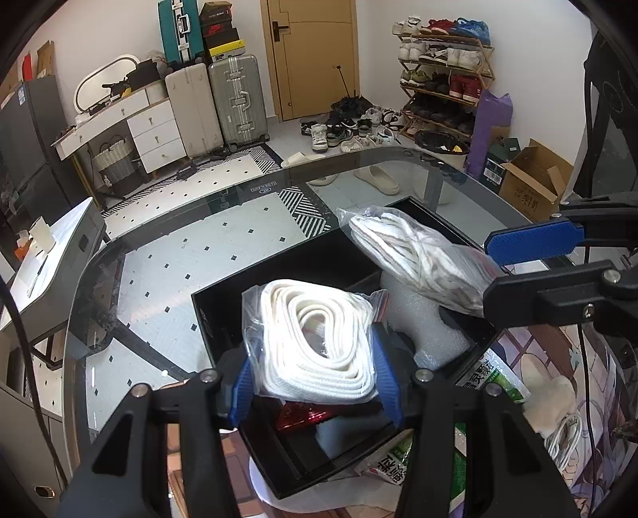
Tell me how far into the scene pixel (x=338, y=446) sits, measured from the camera. Roughly is fine.

126 millimeters

Give me the range from the camera to pixel (x=123, y=175). Roughly is fine.

1330 millimeters

Could you estimate how far pixel (x=227, y=408) is from the camera? Roughly is fine.

64 millimeters

Looking at this photo, is pixel (x=338, y=455) farther from the camera than pixel (x=515, y=324)? True or false?

true

how far away is pixel (x=323, y=386) from the camera in this shot
Roughly is fine.

92 millimeters

